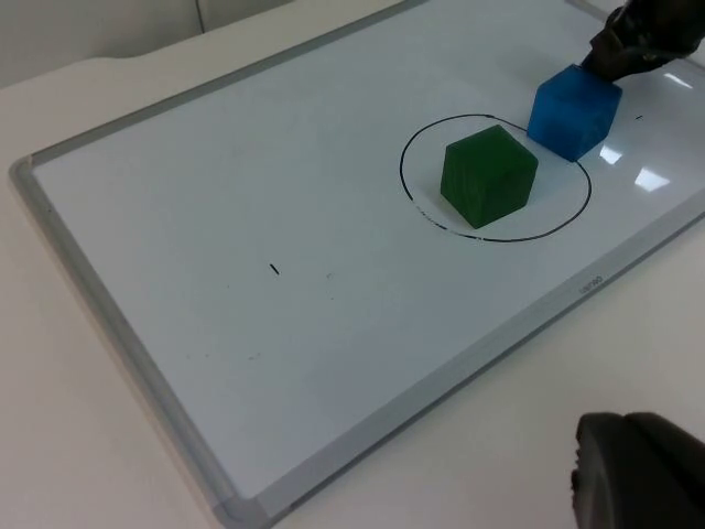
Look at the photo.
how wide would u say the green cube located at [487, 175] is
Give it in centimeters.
Approximately 7.2 cm

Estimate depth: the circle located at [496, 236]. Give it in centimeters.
Approximately 51.4 cm

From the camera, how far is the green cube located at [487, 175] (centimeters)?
Approximately 48.4 cm

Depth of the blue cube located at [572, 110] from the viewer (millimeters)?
Approximately 535 mm

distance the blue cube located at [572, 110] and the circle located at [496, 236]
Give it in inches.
Approximately 4.7 in

